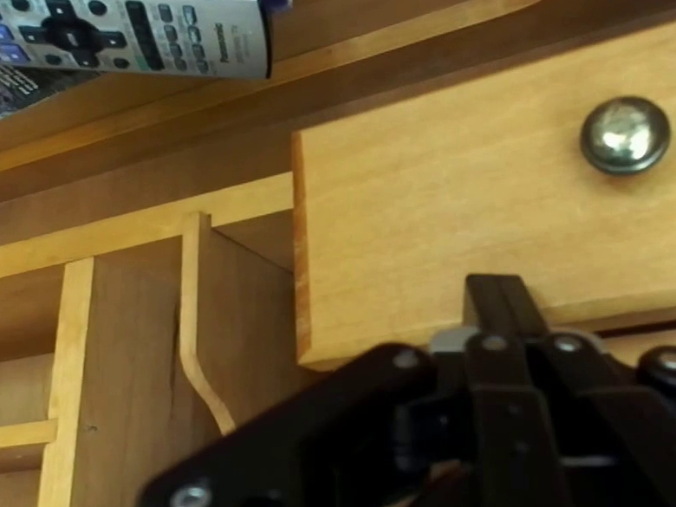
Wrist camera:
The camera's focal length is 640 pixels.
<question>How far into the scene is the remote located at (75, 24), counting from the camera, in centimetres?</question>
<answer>25 centimetres</answer>
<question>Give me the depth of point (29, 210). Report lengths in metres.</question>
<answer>0.55 metres</answer>
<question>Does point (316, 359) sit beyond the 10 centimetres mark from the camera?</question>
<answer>yes</answer>
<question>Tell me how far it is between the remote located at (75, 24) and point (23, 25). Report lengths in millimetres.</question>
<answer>20 millimetres</answer>
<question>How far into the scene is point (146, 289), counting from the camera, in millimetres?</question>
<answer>335 millimetres</answer>
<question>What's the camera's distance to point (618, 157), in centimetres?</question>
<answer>16 centimetres</answer>
